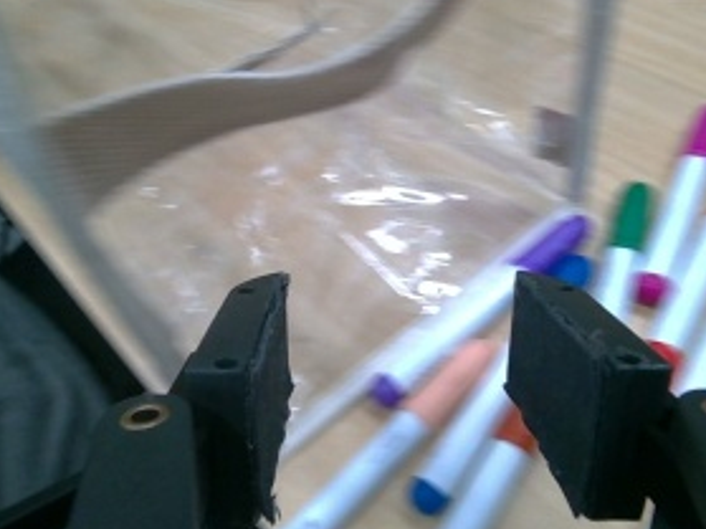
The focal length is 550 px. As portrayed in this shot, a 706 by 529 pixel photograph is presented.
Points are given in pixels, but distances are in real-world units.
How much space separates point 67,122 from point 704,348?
23.9cm

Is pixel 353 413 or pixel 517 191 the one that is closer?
pixel 353 413

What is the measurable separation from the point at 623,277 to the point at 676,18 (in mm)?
233

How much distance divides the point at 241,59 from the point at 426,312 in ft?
0.816

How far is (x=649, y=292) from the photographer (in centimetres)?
24.3

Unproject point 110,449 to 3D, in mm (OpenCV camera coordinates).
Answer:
(-27, 21, 62)

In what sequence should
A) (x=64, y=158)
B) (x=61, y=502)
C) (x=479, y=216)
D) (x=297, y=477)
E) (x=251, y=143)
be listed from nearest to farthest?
(x=61, y=502) < (x=64, y=158) < (x=297, y=477) < (x=479, y=216) < (x=251, y=143)

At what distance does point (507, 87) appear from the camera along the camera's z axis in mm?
349

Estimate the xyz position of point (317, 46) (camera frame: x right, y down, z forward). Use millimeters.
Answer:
(-25, -156, 397)

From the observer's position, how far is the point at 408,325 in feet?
0.838

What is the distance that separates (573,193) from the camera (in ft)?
0.907

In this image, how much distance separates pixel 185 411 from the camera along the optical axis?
68 millimetres

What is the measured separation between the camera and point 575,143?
9.84 inches

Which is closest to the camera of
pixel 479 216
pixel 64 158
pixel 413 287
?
pixel 64 158

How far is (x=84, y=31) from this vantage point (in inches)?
17.65

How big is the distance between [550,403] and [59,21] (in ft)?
1.710

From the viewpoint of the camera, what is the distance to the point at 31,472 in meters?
0.242

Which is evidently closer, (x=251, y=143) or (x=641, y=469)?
(x=641, y=469)

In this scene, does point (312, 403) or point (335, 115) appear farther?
point (335, 115)

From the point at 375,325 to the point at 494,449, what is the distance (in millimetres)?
79

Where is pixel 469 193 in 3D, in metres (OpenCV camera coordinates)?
(0.063, -0.038, 0.300)

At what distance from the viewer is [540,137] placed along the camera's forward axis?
0.269 m

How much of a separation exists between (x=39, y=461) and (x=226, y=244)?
135 millimetres
